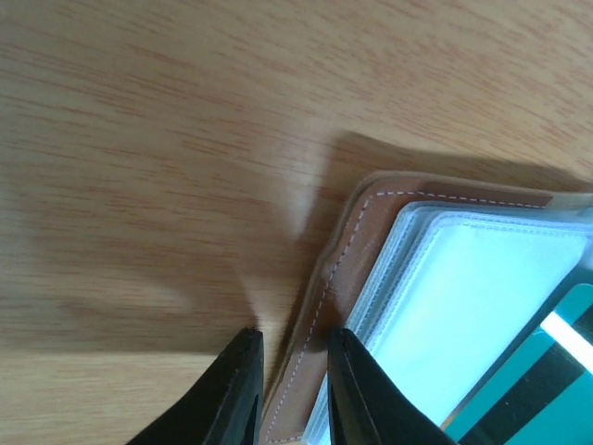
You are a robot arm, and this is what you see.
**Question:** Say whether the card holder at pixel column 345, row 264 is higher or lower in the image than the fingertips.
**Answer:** Higher

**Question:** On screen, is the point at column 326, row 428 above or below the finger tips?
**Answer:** Below

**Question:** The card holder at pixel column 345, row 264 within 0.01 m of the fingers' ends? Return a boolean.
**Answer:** False

